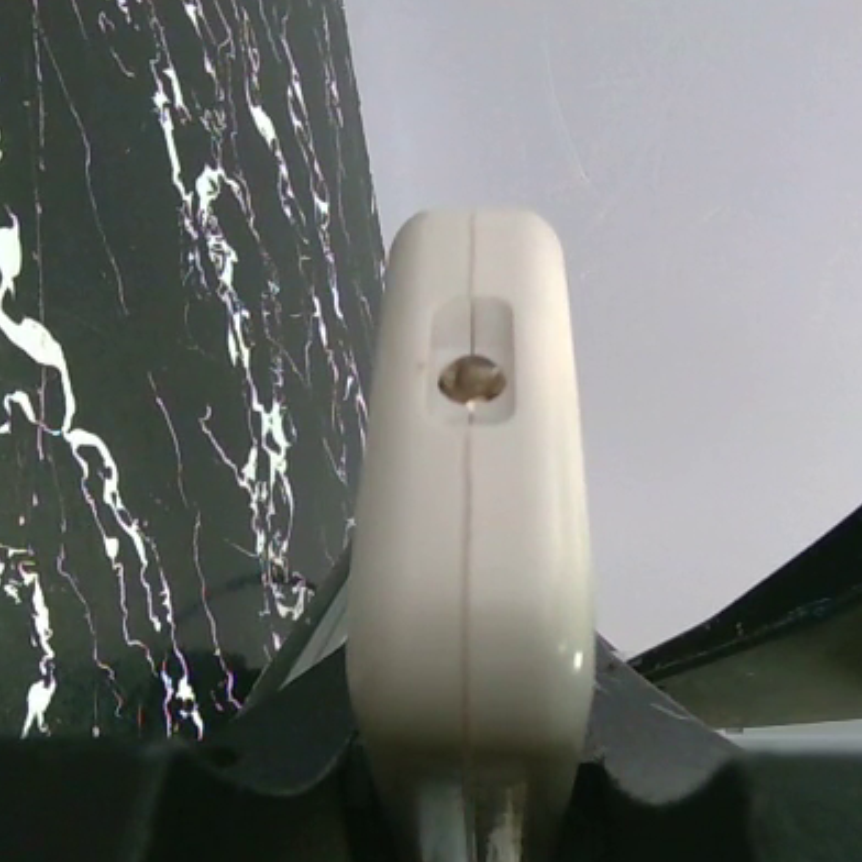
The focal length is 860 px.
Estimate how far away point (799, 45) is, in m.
0.590
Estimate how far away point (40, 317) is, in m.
0.257
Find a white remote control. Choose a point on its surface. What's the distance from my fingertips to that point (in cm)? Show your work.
Where the fingertips would meet: at (476, 601), depth ≈ 14.9 cm
White remote control: at (469, 546), depth ≈ 6.1 cm
Ahead = object depth - fingertip depth = 6.1 - 14.9 = -8.8 cm
Right of the fingertips ≈ 0.1 cm
Down from the fingertips ≈ -1.5 cm
Total distance = sqrt(ahead^2 + right^2 + down^2) = sqrt((-8.8)^2 + 0.1^2 + (-1.5)^2) = 8.9 cm
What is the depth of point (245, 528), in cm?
38.4
